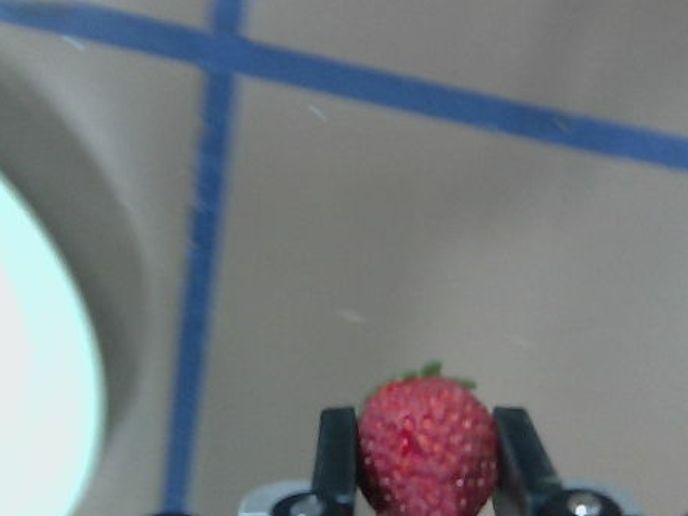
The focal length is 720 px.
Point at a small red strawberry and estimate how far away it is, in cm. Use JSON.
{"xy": [425, 430], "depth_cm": 14.1}
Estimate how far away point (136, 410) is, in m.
0.239
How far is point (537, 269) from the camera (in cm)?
22.8
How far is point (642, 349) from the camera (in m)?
0.244
